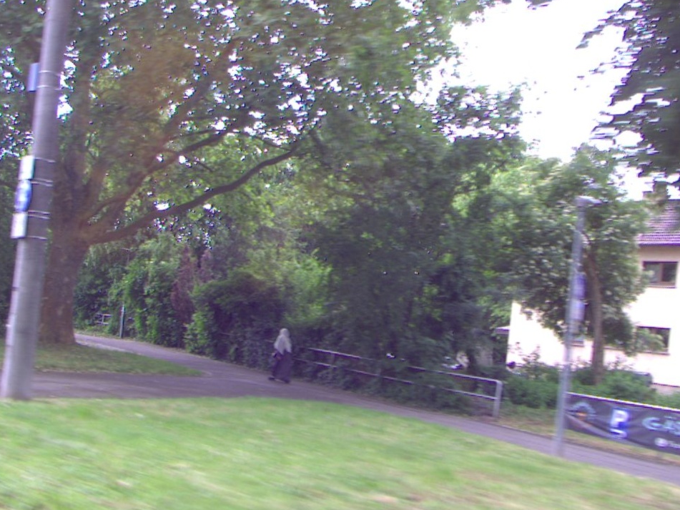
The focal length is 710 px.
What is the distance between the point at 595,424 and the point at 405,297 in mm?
6402

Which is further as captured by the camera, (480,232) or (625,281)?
(625,281)

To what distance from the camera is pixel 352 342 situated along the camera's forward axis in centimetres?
2160

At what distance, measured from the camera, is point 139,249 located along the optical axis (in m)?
32.9

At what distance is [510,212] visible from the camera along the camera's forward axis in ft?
66.2

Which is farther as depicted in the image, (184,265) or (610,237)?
(184,265)

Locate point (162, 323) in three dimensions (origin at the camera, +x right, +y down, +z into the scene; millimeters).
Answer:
(-7671, 2909, 30637)

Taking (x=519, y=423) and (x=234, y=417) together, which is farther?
(x=519, y=423)

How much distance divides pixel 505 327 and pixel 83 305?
2306cm

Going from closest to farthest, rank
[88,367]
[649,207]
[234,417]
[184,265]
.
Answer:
[649,207] < [234,417] < [88,367] < [184,265]

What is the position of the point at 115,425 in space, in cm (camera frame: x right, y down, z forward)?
(-251, 184, 779)

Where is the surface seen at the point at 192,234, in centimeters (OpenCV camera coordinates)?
(-710, -87, 3460)

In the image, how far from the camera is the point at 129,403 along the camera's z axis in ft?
34.7

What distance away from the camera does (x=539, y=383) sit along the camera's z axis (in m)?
19.4

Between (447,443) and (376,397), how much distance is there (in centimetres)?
945

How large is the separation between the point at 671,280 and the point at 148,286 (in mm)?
23263

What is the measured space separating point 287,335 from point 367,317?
3069 millimetres

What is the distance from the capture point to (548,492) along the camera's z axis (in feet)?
22.3

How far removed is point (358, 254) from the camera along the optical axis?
2222cm

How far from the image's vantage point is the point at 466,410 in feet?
57.3

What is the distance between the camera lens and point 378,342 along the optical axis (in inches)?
806

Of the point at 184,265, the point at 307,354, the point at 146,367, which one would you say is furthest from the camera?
the point at 184,265

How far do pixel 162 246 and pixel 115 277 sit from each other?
9.60 feet
